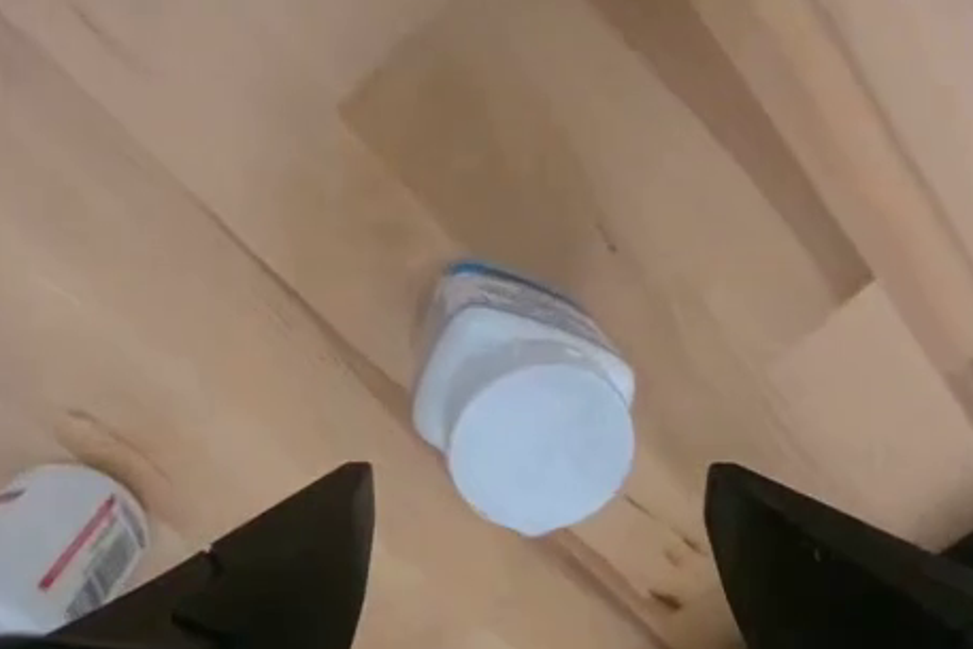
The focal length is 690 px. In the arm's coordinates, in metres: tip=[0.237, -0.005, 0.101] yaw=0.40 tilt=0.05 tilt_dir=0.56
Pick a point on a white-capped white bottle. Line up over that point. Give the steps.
White-capped white bottle: at (522, 415)
Going straight down, the gripper lands at: (527, 414)
Offset right in the image ≈ -0.001 m
Offset up in the image ≈ -0.001 m
Image right, in the arm's axes = (cos(yaw), sin(yaw)) = (cos(0.40), sin(0.40)) = (0.921, 0.389)
Image up, in the arm's axes = (-sin(yaw), cos(yaw)) = (-0.389, 0.921)
Move = offset right × image right + offset up × image up = -0.001 × (0.921, 0.389) + (-0.001) × (-0.389, 0.921) = (-0.001, -0.001) m
Target = tip + move = (0.237, -0.005) + (-0.001, -0.001) = (0.236, -0.006) m
Distance to move = √((-0.001)² + (-0.001)²) = 0.001 m
Already lined up (within 0.02 m)? 0.001 < 0.02, so yes
